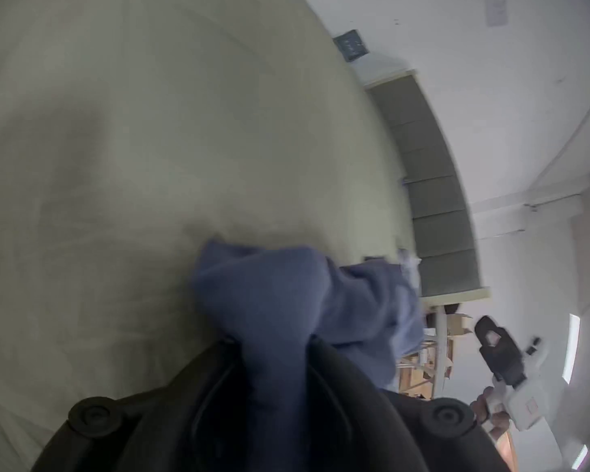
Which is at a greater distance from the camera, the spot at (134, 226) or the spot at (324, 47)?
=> the spot at (324, 47)
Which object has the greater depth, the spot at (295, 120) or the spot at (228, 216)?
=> the spot at (295, 120)
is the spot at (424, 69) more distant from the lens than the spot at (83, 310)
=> yes
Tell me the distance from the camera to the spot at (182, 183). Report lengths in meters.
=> approx. 0.105 metres
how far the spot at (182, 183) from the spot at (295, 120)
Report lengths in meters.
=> approx. 0.165 metres
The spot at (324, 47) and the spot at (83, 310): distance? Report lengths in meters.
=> approx. 0.684 metres
